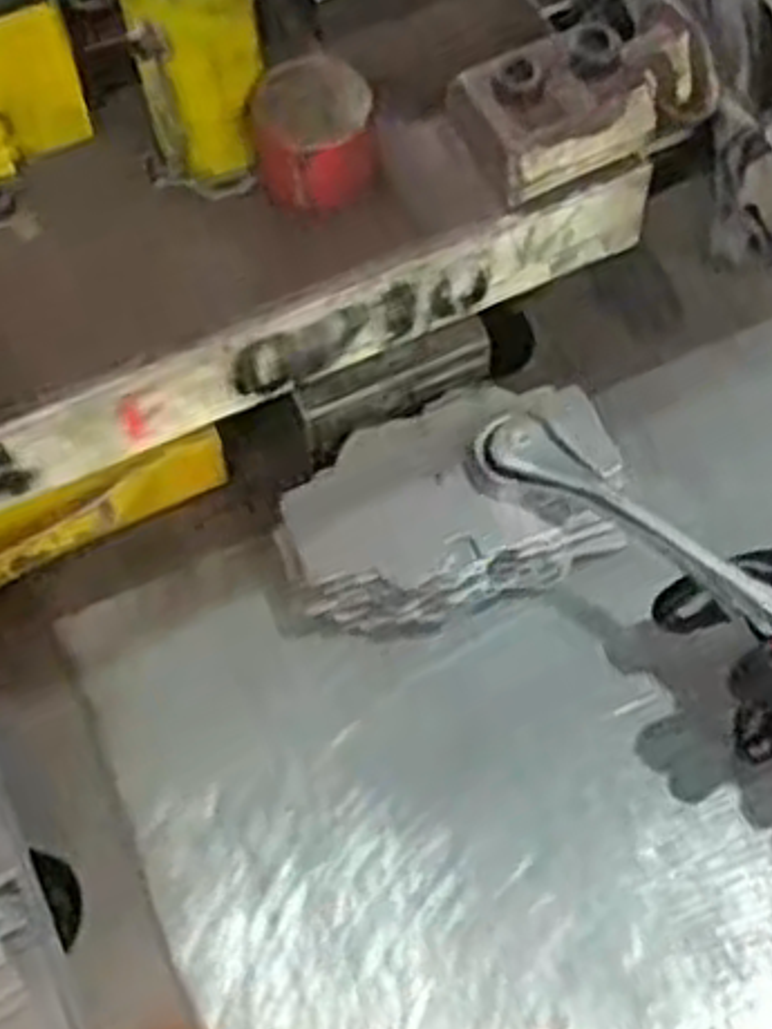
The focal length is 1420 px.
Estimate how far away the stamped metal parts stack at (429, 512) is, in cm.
53.1
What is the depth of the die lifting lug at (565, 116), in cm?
49.7
